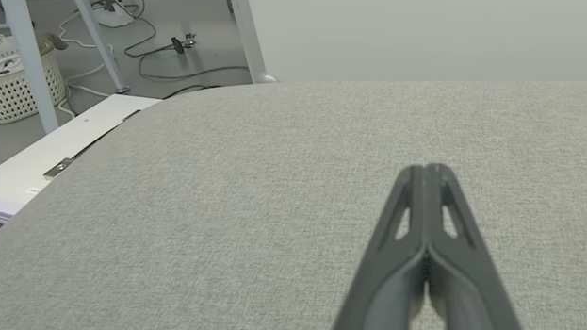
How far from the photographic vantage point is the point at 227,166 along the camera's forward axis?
1.238 ft

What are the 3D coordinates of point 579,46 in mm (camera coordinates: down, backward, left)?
(-168, -569, -397)

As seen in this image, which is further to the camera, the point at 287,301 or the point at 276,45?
the point at 276,45

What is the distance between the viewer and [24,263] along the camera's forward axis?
0.346m

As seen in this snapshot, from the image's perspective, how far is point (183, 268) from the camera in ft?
0.985

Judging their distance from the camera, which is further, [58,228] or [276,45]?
[276,45]

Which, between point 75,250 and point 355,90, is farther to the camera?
point 355,90

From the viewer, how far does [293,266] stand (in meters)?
0.278

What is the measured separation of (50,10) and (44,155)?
1720 mm

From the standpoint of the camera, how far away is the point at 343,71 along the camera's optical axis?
0.739 meters

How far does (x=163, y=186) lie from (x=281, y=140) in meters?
0.094

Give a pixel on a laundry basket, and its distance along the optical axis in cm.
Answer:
(4, 84), 134.2 cm

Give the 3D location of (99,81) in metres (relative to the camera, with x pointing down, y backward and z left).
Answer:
(-0.249, -1.510, 0.558)

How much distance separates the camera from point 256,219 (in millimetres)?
318

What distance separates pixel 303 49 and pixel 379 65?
123 mm

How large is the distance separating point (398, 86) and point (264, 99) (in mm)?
134

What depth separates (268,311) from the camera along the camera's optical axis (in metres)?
0.258

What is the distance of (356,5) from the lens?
66.0 cm
